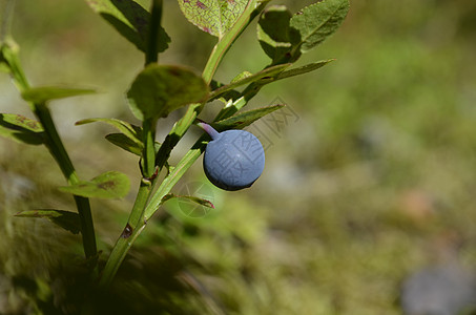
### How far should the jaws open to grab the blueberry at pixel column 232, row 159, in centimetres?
0.9 centimetres.

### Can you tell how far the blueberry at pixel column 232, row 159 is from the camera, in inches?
3.9 inches.

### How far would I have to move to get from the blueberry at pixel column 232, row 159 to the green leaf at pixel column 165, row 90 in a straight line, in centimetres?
1.9 centimetres.

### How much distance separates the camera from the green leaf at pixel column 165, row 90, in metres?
0.084 metres.

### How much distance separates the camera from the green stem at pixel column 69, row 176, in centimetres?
9.6 centimetres.

